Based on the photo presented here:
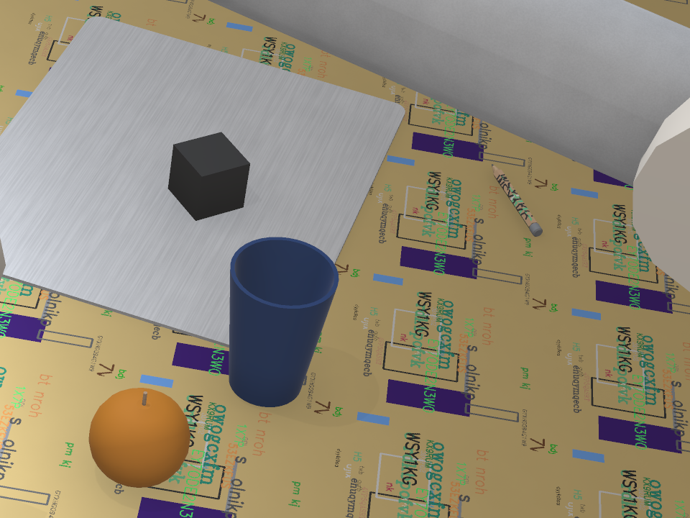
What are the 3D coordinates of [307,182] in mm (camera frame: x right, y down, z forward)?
(-29, -60, 1551)

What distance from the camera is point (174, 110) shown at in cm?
159.6

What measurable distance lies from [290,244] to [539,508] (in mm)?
242

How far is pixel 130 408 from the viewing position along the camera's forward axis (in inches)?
49.29

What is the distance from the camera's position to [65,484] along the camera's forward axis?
1273 millimetres

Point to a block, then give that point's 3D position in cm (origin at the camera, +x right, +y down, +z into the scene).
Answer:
(208, 175), at (-10.1, -6.1, 147.0)

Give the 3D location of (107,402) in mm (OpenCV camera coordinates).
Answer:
(-151, 91, 1264)

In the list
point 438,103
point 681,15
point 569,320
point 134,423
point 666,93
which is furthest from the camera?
point 681,15

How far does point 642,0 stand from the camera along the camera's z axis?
1847 mm

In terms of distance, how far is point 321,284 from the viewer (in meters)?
1.334

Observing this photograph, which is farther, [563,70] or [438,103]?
[438,103]

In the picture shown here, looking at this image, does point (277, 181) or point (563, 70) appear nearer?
point (563, 70)

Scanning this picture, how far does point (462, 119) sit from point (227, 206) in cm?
25.2

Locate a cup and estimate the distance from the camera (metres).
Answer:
(274,329), 1.296 metres

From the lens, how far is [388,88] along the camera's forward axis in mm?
1672

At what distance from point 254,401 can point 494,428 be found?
0.168 meters

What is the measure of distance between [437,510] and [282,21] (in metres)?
0.516

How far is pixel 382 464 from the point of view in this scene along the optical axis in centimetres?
133.2

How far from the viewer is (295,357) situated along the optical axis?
4.333 ft
